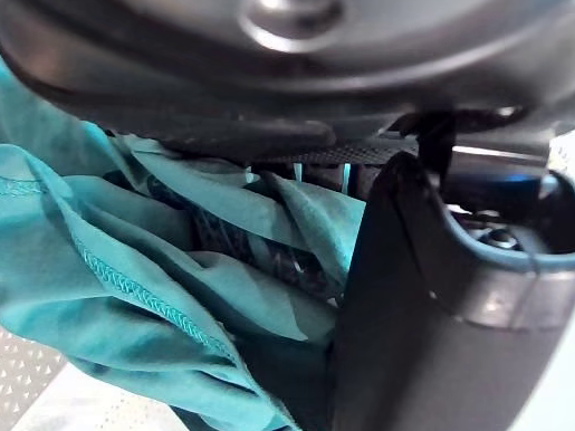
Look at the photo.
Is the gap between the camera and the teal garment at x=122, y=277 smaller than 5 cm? Nope
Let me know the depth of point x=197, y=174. Approximately 9.3 cm
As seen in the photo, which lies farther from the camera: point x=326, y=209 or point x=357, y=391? Point x=326, y=209
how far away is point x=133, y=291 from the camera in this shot Approximately 8.5 cm
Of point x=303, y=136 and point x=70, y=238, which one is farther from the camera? Point x=70, y=238
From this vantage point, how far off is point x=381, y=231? Approximately 6.0 cm
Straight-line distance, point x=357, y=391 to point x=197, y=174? Approximately 6.6 cm
